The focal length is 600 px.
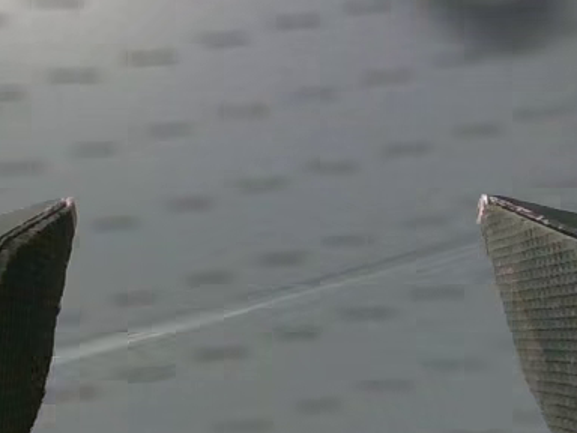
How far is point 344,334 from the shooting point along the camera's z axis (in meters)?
0.228

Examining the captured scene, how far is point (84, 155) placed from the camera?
0.212 metres

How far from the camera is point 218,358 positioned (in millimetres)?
222

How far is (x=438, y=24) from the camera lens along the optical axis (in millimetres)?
227

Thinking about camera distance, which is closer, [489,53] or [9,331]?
[9,331]

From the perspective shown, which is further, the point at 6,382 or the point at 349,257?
the point at 349,257

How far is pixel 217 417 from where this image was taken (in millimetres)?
223

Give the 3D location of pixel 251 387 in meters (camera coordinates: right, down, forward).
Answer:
(-0.014, 0.063, 0.224)

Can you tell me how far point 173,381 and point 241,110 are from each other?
0.103 metres

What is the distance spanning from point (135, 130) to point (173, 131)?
14mm

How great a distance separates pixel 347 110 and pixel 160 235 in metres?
0.084

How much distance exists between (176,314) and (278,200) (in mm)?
56

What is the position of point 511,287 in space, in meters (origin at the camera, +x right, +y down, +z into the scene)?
(0.036, 0.011, 0.102)

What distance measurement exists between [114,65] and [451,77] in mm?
127

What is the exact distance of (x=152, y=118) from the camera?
0.703 feet

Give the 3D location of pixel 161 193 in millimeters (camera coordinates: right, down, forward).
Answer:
(-47, -9, 216)

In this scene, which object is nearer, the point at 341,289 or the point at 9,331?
the point at 9,331

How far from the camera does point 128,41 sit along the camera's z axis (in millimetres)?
212

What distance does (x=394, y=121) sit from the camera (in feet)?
0.743

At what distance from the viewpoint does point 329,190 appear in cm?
22.4

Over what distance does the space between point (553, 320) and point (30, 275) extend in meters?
0.074
